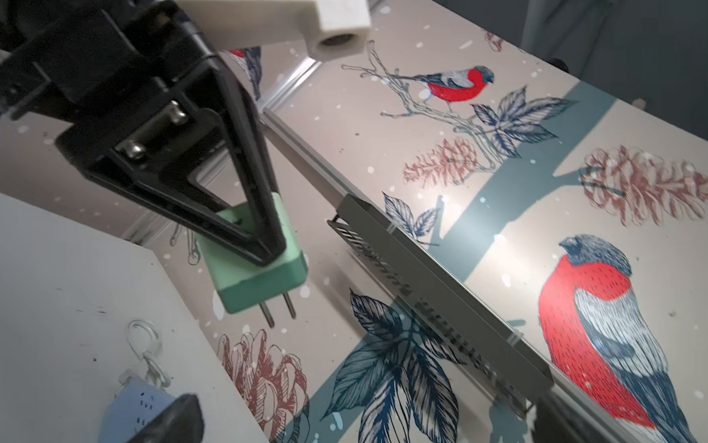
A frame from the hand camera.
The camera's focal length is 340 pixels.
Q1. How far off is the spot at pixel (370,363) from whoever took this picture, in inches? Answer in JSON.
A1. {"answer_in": 25.2}

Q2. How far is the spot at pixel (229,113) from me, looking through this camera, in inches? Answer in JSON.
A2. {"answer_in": 5.5}

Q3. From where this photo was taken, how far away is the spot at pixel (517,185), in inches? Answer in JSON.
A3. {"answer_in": 27.0}

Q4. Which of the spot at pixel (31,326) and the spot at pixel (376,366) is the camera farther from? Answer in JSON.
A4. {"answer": "spot at pixel (376,366)"}

